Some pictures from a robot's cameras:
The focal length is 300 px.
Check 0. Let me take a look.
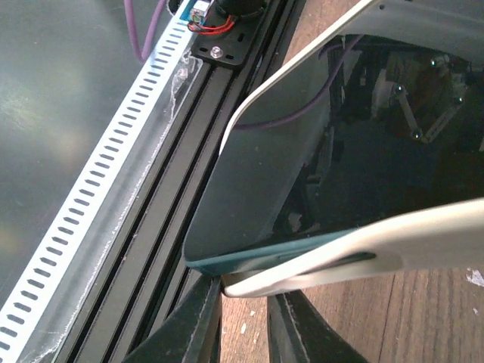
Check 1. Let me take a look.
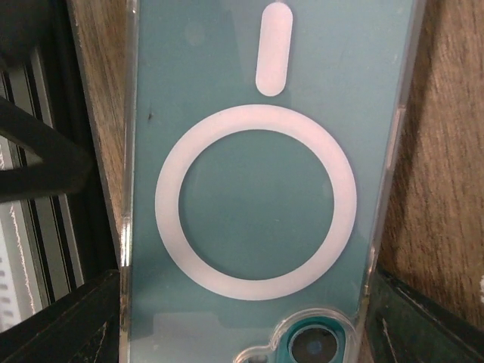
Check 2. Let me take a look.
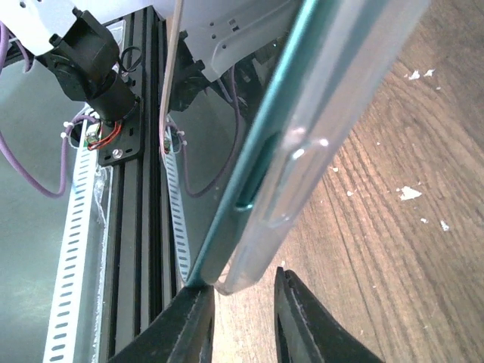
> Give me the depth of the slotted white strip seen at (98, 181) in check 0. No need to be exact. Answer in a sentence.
From where the picture was taken, the slotted white strip seen at (98, 181) in check 0 is about 32 cm away.
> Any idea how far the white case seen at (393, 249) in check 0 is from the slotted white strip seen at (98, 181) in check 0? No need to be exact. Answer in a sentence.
The Euclidean distance from the white case seen at (393, 249) in check 0 to the slotted white strip seen at (98, 181) in check 0 measures 32 cm.
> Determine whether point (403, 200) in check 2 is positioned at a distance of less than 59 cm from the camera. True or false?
true
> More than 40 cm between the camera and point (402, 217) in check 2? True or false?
false
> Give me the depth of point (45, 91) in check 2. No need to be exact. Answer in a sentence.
The camera sees point (45, 91) in check 2 at a depth of 59 cm.
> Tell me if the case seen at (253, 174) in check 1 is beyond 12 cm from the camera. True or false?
false
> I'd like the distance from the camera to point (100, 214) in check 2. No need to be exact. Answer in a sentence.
The distance from the camera to point (100, 214) in check 2 is 39 cm.
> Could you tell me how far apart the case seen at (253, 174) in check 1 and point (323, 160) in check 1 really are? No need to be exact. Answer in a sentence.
From the case seen at (253, 174) in check 1 to point (323, 160) in check 1 it is 2 cm.
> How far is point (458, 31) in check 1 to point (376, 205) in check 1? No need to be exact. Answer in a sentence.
Going straight from point (458, 31) in check 1 to point (376, 205) in check 1 covers 5 cm.
